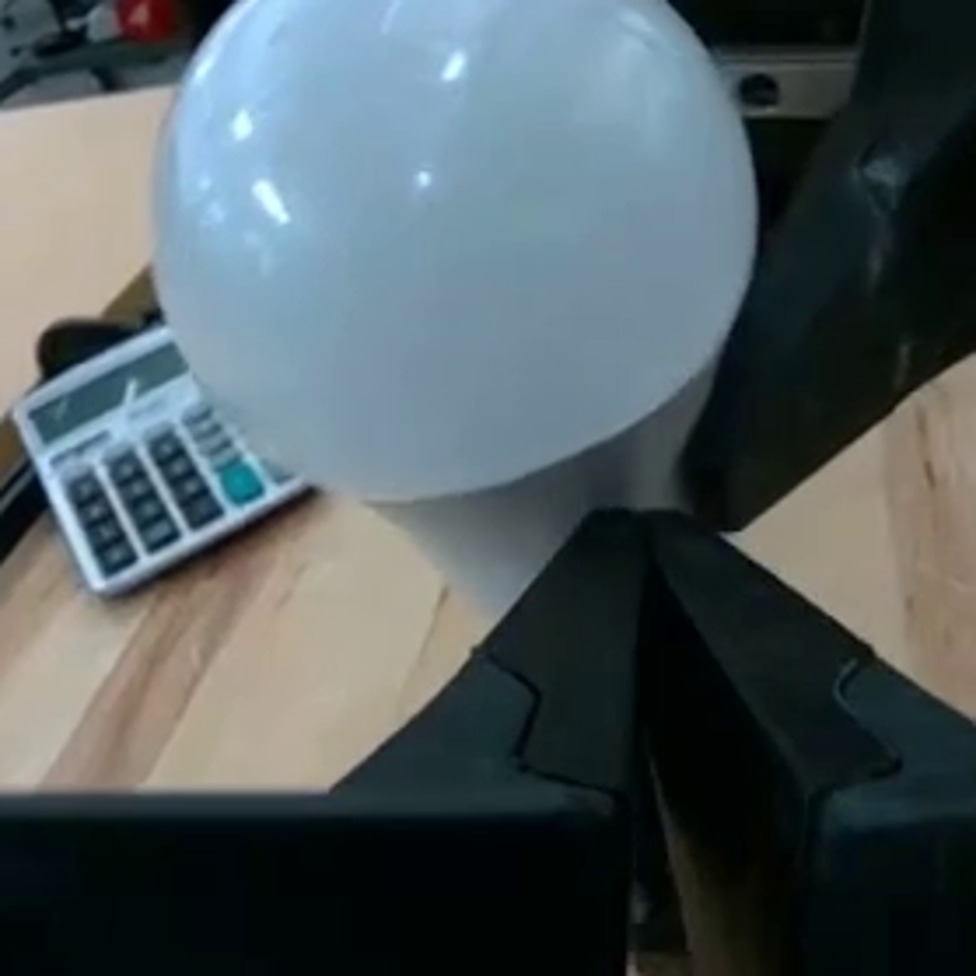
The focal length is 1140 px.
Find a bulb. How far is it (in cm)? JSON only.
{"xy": [460, 197], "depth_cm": 9.6}
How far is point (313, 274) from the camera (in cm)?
9.7
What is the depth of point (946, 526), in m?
0.445
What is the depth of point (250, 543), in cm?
53.6
